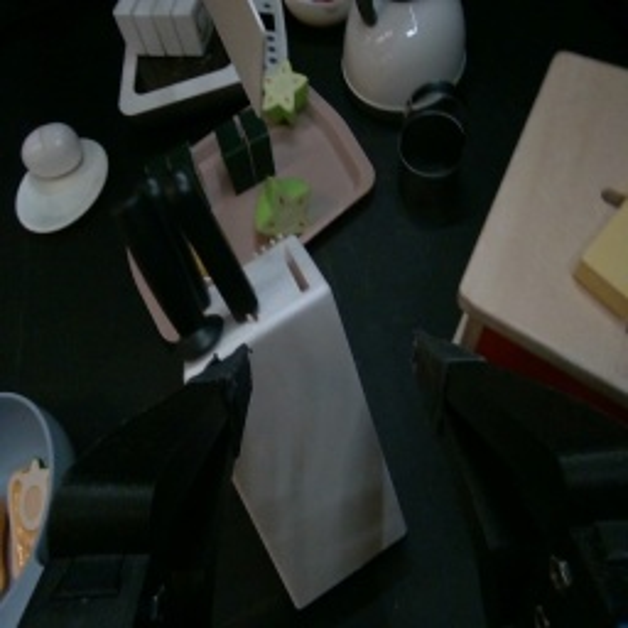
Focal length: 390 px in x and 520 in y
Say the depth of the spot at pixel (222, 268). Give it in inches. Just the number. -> 6.7
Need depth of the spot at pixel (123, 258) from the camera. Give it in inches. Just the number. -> 16.0
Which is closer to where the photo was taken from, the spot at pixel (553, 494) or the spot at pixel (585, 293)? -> spot at pixel (553, 494)
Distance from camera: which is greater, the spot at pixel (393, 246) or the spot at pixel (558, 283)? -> spot at pixel (393, 246)
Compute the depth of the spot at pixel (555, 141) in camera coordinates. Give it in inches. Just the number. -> 8.6
